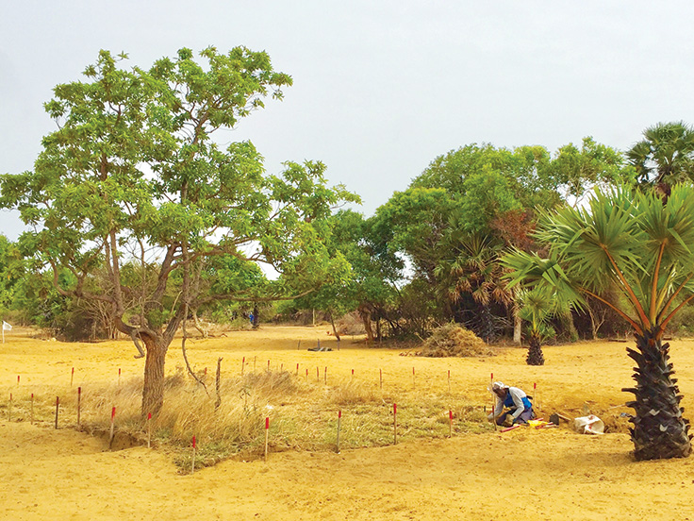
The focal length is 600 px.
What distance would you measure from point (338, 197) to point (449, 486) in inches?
182

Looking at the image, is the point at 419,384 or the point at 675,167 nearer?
the point at 419,384

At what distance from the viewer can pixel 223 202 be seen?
9223 mm

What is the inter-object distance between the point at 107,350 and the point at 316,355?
27.7 feet

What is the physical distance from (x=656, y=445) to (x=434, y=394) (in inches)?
235

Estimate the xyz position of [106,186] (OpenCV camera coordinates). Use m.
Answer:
(-2.99, -0.92, 7.68)

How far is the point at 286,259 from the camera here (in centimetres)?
896

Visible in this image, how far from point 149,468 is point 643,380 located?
622 centimetres

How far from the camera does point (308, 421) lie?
32.8ft

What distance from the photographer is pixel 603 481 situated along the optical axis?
6384mm

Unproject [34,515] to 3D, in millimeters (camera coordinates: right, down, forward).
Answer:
(-2916, 2389, 5816)

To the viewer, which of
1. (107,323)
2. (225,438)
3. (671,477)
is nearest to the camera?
(671,477)

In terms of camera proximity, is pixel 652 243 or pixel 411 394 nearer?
pixel 652 243

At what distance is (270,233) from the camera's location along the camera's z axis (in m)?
8.76

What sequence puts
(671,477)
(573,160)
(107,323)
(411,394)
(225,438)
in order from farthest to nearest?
(107,323)
(573,160)
(411,394)
(225,438)
(671,477)

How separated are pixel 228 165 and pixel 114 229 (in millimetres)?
1815

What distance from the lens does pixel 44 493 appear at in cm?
647

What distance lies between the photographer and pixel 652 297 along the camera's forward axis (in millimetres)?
7208

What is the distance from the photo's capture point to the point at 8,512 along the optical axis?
5.93m

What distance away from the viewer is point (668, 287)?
7.47 meters

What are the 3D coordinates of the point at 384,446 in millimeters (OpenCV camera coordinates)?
(531, 2629, 8421)

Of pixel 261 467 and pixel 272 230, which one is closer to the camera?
pixel 261 467

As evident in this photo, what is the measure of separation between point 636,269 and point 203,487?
582 cm
